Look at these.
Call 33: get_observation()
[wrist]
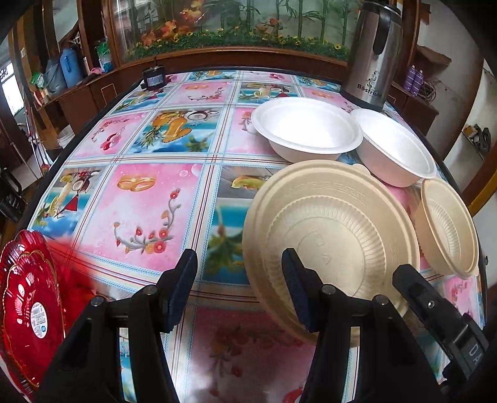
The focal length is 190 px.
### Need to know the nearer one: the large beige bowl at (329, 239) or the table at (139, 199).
large beige bowl

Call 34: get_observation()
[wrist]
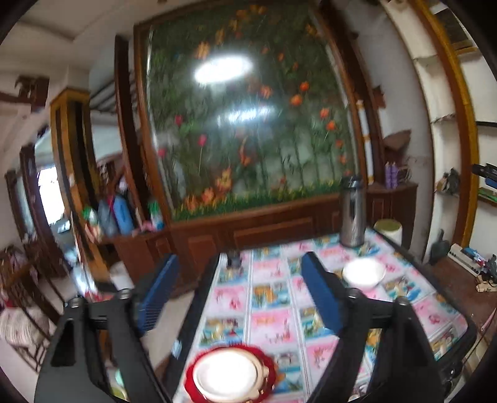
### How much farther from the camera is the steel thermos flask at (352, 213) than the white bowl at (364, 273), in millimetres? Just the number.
116

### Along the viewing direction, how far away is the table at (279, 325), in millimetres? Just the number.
456

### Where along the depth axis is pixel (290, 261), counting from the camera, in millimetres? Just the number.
761

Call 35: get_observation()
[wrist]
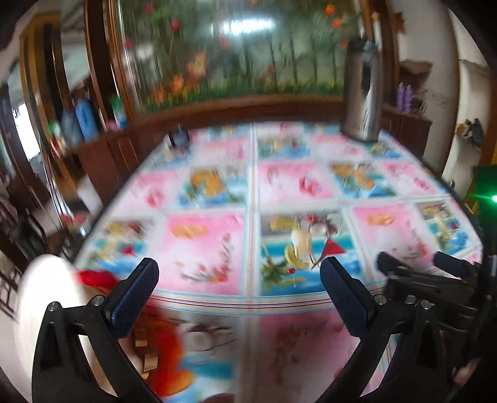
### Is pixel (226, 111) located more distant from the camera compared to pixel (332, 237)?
yes

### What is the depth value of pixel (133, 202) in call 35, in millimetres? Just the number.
357

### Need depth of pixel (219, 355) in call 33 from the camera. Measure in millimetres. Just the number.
106

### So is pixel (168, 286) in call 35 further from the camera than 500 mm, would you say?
no

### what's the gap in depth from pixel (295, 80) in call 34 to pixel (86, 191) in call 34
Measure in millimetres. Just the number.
327

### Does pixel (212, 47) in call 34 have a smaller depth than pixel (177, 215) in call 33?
no

